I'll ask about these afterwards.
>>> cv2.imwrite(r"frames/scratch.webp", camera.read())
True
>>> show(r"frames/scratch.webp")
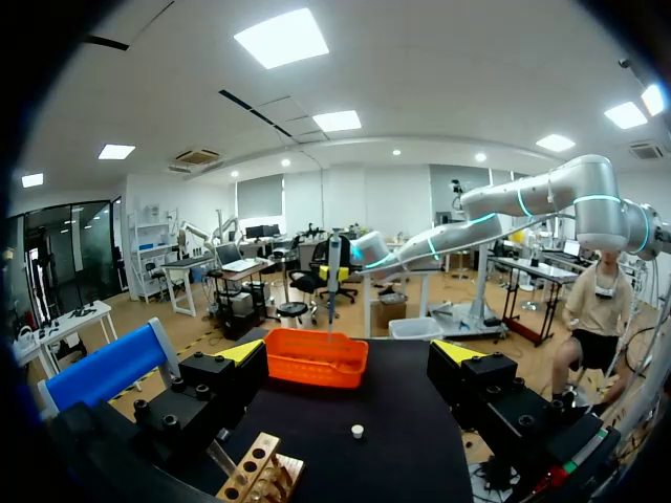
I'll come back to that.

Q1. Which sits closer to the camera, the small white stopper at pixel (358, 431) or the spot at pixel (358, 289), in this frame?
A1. The small white stopper at pixel (358, 431)

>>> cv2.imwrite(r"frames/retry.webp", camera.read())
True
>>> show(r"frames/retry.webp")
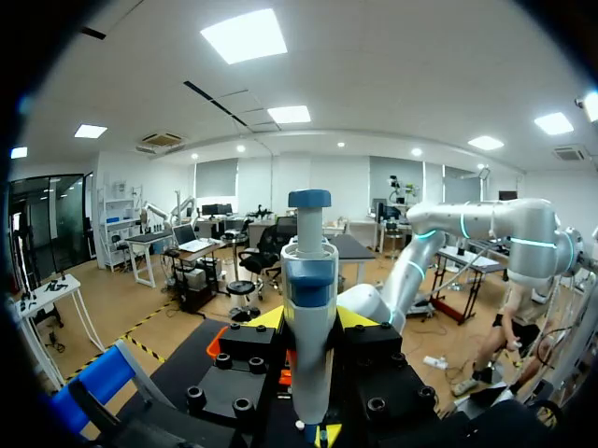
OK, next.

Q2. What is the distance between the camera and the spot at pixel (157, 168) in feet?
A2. 12.9ft

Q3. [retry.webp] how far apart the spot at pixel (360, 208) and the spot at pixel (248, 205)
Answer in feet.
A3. 10.1ft

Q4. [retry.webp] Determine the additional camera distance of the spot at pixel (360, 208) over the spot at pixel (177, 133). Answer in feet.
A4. 7.7ft

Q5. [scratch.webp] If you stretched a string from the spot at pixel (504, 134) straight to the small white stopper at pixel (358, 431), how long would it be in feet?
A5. 13.3ft

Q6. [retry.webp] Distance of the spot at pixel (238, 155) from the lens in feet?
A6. 15.8ft

